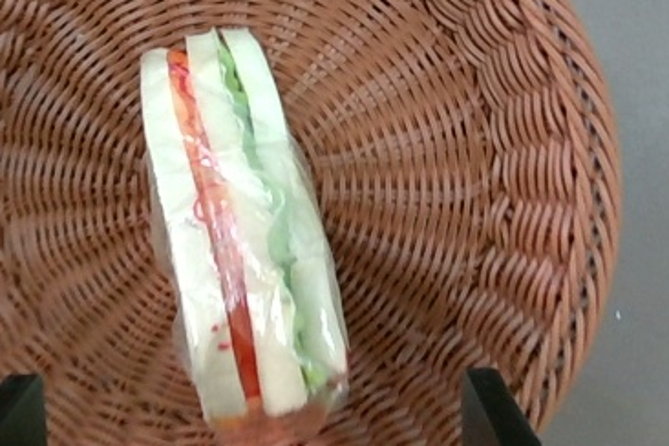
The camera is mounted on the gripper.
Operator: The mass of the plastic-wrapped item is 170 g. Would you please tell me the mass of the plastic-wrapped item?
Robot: 170 g
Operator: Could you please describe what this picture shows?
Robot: A sandwich in clear plastic wrap, with red and green fillings between slices of white bread, lies in a round brown wicker basket on a grey surface.
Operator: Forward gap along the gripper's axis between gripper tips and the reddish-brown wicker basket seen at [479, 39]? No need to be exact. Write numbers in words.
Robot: thirteen centimetres
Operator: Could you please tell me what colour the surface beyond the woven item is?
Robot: Plain grey
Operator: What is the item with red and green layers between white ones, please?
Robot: It is a sandwich wrapped in clear plastic.
